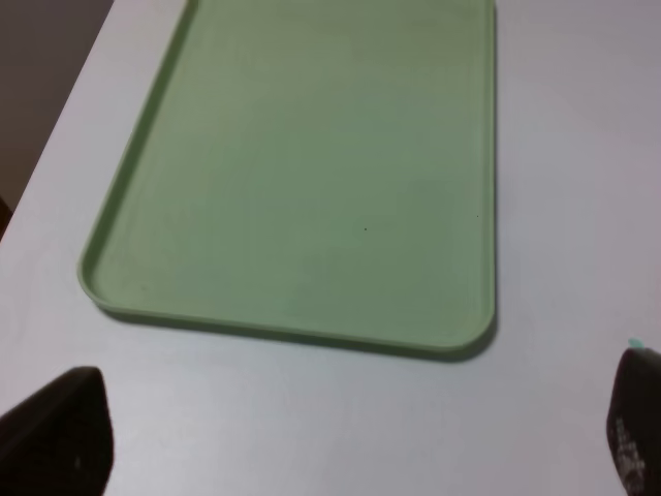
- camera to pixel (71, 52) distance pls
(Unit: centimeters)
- 88.5 cm
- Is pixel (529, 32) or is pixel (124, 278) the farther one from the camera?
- Pixel (529, 32)
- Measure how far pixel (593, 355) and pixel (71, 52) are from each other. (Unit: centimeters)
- 79.6 cm
